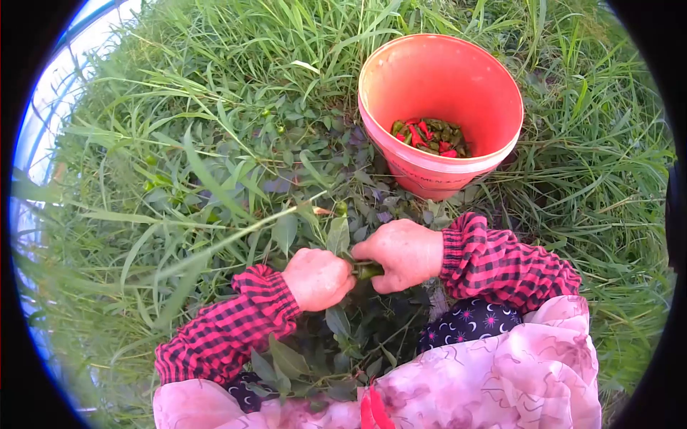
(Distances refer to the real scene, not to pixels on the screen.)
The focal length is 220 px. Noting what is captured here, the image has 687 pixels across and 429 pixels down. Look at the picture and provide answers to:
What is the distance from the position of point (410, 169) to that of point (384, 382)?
367 mm

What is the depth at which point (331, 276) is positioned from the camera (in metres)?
0.256

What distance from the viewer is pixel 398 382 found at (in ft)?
0.620

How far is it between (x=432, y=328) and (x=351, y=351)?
11.2cm

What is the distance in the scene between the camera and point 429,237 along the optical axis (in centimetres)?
23.4

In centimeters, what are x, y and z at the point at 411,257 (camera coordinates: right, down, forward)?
(6.9, 4.4, 22.6)

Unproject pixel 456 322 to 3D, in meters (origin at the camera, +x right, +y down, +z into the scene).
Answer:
(0.133, 0.128, 0.220)

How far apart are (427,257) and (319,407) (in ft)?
0.688

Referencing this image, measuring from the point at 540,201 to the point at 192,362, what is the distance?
0.887m

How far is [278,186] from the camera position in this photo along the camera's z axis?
23.65 inches

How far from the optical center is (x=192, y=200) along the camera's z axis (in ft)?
1.303

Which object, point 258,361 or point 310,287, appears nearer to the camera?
point 258,361

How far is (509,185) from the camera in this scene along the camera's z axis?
507mm

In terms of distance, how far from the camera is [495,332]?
17.8 centimetres

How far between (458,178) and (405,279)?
26.6cm

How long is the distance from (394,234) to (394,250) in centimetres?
2.0

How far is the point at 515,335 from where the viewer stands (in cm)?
13.8

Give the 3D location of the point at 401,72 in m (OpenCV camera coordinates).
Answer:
(0.130, -0.342, 0.432)

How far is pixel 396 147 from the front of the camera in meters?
0.318
